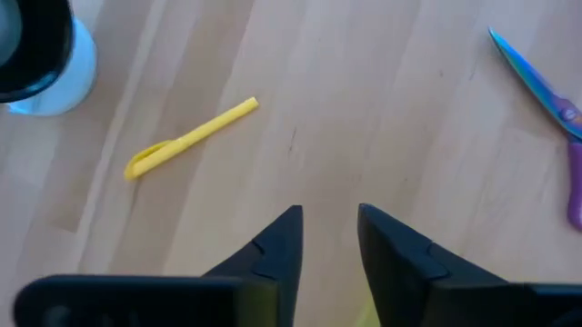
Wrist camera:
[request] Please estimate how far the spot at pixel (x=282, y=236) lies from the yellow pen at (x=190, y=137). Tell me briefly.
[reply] About 210 mm.
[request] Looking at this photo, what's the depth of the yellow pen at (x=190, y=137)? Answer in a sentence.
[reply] I'd estimate 262 mm.
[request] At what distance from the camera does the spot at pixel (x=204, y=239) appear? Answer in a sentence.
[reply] Its depth is about 268 mm.
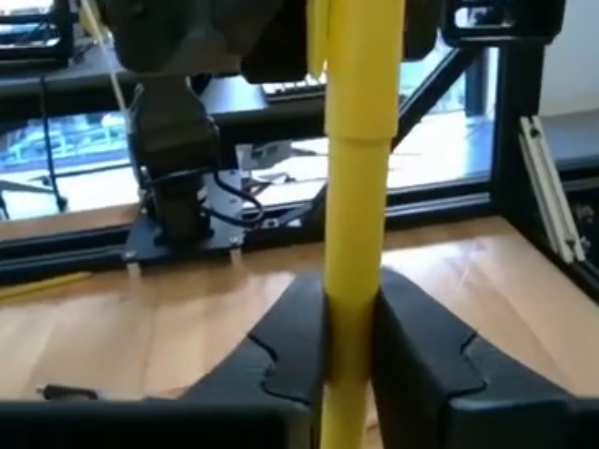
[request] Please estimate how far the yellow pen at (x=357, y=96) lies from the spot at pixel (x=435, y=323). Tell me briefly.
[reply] About 36 mm.
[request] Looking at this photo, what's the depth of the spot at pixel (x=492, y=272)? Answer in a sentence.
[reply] I'd estimate 507 mm.
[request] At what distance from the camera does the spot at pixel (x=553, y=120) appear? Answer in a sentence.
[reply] Its depth is about 3284 mm.
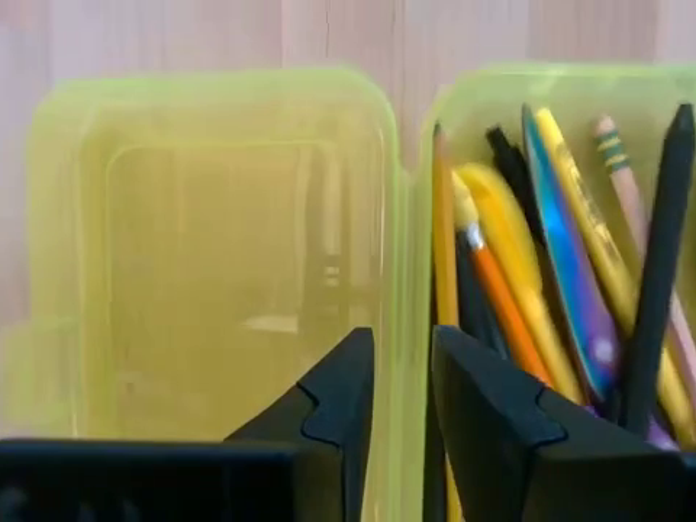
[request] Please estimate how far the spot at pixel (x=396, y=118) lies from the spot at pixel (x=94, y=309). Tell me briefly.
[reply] About 148 mm.
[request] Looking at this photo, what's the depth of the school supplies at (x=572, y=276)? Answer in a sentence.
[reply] I'd estimate 177 mm.
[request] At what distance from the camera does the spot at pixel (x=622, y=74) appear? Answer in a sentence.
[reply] Its depth is about 183 mm.
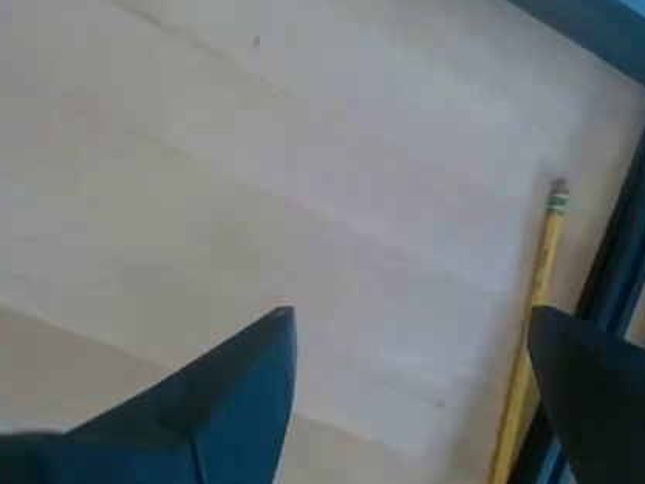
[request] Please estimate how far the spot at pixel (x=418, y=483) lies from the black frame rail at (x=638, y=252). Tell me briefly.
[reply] About 170 mm.
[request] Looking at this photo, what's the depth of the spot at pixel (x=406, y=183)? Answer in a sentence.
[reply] I'd estimate 251 mm.
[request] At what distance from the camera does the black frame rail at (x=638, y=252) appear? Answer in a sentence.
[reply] Its depth is about 261 mm.
